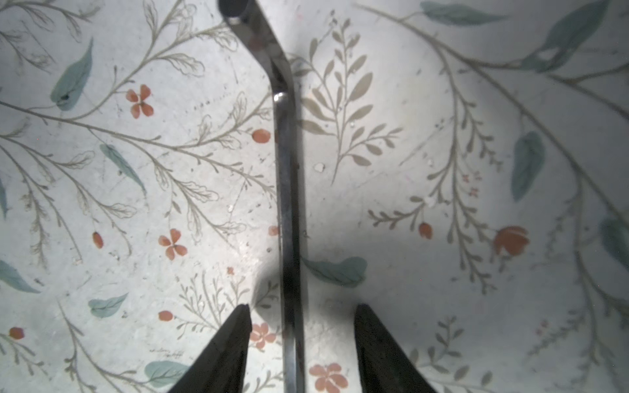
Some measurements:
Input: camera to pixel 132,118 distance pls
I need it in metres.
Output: About 0.101 m.
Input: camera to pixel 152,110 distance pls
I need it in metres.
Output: About 0.099 m.
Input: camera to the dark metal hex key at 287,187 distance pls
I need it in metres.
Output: About 0.091 m.
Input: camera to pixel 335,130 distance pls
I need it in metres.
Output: About 0.088 m.
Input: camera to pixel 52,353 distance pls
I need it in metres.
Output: About 0.126 m.
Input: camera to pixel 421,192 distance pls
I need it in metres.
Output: About 0.086 m.
